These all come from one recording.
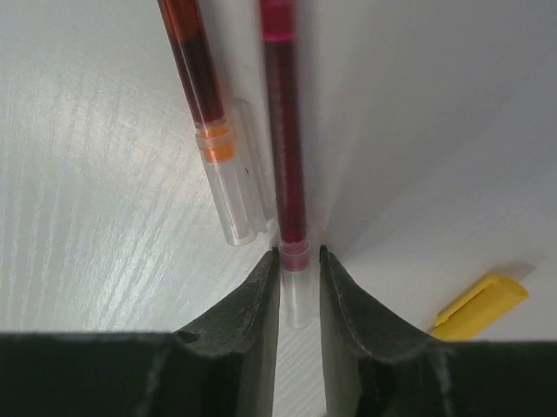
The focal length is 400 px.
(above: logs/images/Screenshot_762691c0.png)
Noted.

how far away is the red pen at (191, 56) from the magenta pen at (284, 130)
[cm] 3.2cm
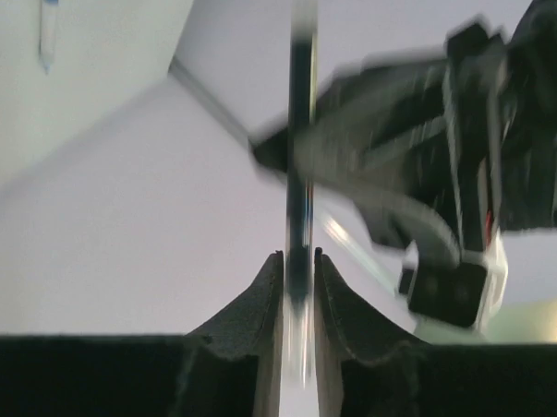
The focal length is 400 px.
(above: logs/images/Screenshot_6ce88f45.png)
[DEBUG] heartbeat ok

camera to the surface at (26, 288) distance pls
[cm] 73.9cm
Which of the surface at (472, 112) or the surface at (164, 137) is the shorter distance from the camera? the surface at (472, 112)
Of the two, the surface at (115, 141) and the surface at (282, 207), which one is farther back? the surface at (282, 207)
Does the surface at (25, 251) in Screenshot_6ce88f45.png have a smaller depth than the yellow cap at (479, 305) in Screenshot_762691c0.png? no
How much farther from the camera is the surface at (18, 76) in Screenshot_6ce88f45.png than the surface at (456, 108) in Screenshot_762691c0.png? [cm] 41.2cm
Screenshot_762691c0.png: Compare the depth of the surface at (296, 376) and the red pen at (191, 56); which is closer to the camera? the red pen at (191, 56)
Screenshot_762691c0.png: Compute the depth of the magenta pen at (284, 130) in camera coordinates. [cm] 11.8cm
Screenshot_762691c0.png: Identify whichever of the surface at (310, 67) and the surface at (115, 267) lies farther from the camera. the surface at (115, 267)
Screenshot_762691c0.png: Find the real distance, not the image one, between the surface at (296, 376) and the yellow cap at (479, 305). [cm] 9.5cm
